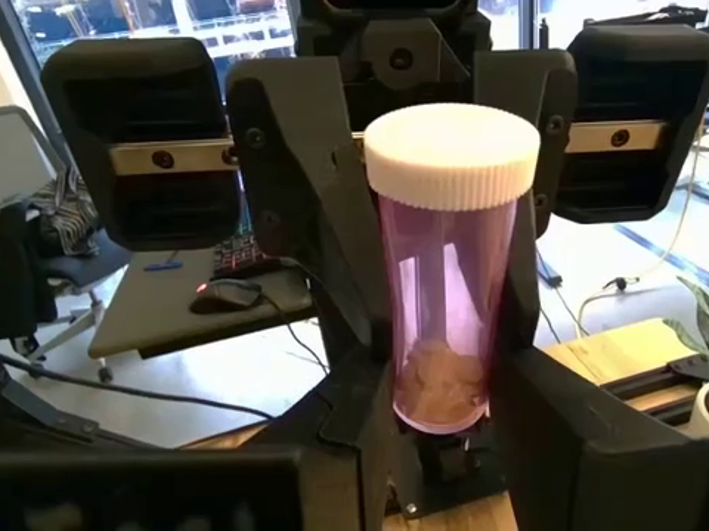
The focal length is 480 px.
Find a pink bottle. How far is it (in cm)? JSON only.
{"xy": [451, 152], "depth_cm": 7.6}
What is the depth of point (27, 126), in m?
2.116
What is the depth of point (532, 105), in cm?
13.4
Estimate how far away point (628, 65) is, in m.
0.142
